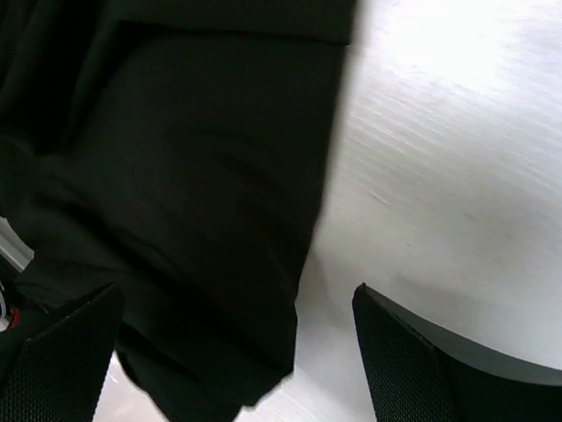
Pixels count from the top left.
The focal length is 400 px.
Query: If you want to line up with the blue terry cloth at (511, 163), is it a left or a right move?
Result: can't see any blue terry cloth
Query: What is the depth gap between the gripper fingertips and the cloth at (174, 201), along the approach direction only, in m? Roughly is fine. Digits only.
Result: 0.06
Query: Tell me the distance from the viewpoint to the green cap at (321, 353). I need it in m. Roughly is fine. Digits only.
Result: not visible
